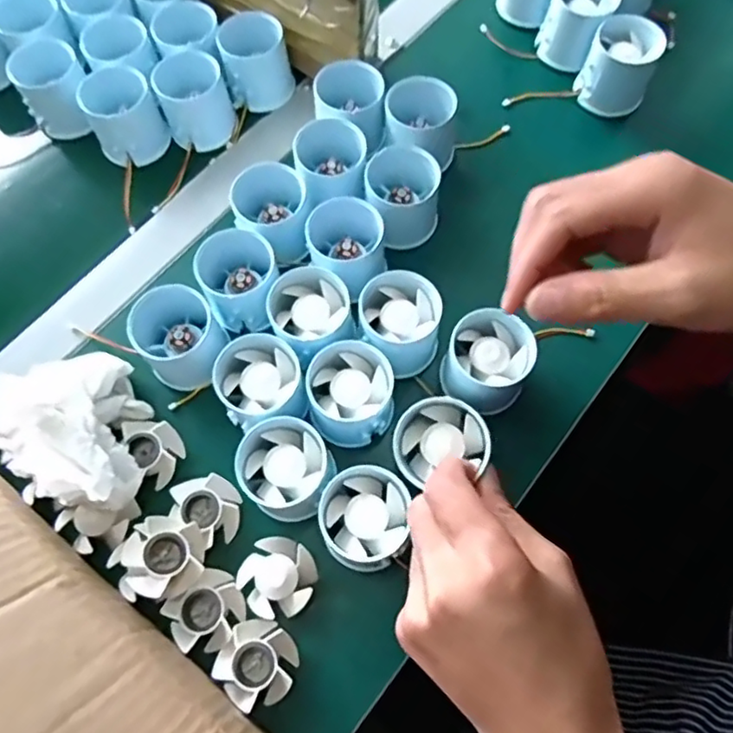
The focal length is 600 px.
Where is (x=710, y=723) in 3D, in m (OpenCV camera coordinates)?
(0.240, 0.249, 0.420)

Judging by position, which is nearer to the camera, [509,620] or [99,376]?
[509,620]

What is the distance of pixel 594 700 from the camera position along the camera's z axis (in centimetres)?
25.8

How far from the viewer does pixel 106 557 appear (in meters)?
0.364

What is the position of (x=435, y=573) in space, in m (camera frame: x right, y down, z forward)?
(0.031, 0.092, 0.268)

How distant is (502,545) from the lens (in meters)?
0.259

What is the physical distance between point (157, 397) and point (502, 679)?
0.898ft

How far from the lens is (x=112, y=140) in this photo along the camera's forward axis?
18.57 inches

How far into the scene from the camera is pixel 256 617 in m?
0.348

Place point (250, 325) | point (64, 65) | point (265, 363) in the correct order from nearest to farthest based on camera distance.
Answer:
1. point (265, 363)
2. point (250, 325)
3. point (64, 65)

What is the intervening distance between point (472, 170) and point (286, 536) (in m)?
0.315

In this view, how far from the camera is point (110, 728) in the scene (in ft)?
0.848

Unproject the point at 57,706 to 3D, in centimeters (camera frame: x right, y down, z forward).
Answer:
(-12.9, 14.2, 25.3)

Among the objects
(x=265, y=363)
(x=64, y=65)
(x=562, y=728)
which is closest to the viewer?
(x=562, y=728)

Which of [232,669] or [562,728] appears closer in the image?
[562,728]

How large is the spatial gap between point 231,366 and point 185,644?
16.0 cm

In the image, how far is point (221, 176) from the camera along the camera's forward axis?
48.1cm

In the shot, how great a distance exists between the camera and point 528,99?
50.3 cm

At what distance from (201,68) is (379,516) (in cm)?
36.5

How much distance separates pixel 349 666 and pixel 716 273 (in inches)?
11.24

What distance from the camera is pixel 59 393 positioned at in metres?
0.343

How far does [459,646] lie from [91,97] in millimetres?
461

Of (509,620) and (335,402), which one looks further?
(335,402)
